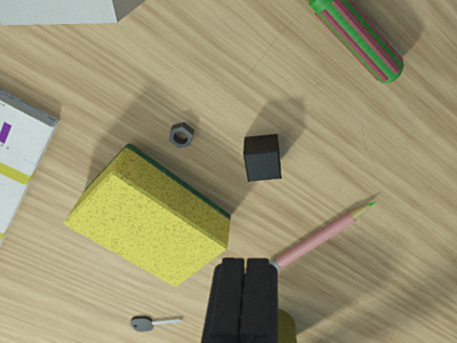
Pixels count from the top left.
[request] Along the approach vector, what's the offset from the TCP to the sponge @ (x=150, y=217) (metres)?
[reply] 0.123 metres
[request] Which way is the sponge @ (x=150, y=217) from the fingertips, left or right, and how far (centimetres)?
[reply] left 8.1 centimetres
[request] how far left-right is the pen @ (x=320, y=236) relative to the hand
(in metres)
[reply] right 0.051 metres
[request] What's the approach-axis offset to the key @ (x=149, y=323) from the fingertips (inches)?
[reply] 6.6 inches
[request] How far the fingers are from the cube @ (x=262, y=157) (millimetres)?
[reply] 140 millimetres
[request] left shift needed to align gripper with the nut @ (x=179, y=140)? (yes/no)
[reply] yes
